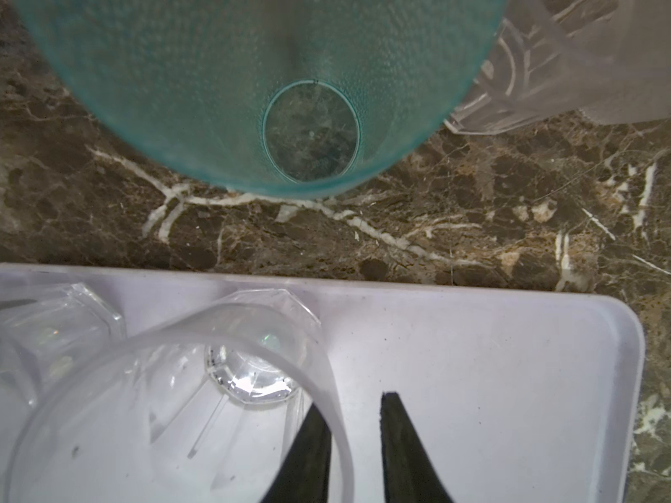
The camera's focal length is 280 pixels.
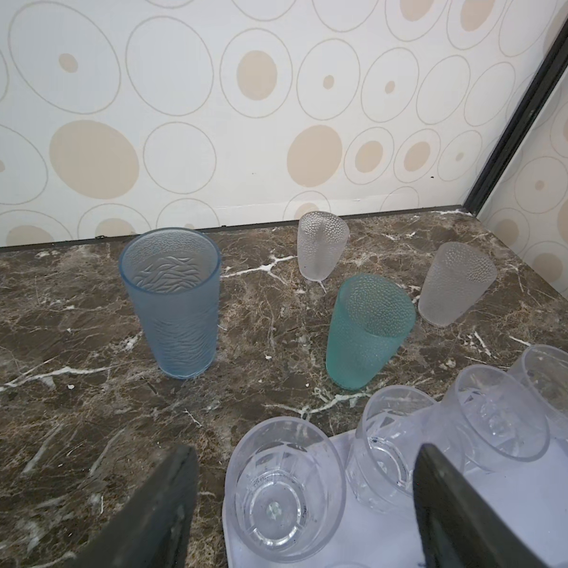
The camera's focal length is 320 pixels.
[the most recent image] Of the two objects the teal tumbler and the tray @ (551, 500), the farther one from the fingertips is the tray.
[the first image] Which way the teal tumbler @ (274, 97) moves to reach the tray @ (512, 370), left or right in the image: right.
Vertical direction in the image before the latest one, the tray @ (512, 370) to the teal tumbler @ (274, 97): up.
